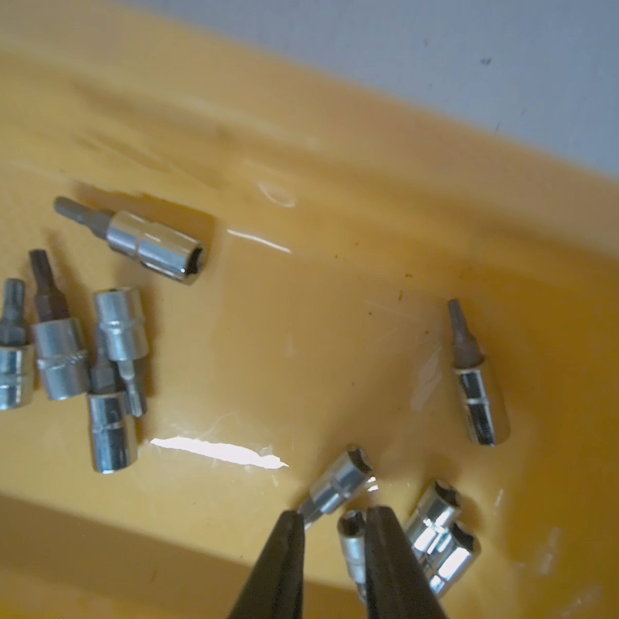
fingertip distance (the yellow storage box at (382, 215)) - 0.079 m
